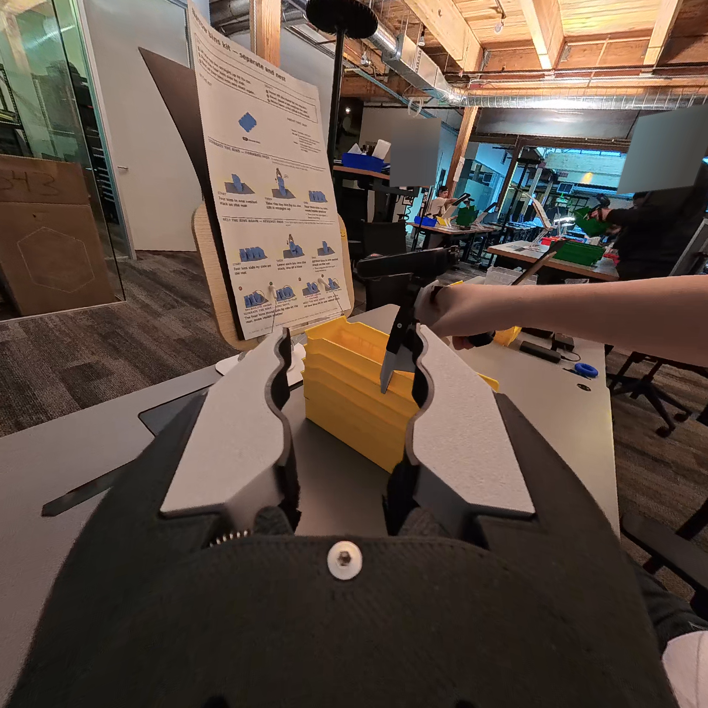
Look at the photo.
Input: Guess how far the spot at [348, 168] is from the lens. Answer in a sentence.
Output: The image puts the spot at [348, 168] at a depth of 2.41 m.
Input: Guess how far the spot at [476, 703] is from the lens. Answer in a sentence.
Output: The image puts the spot at [476, 703] at a depth of 0.04 m.
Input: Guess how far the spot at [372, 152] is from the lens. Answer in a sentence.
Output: The image puts the spot at [372, 152] at a depth of 2.38 m.
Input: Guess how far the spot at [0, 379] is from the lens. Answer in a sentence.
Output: The image puts the spot at [0, 379] at a depth of 1.49 m.
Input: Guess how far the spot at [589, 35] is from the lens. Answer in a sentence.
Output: The image puts the spot at [589, 35] at a depth of 4.23 m.
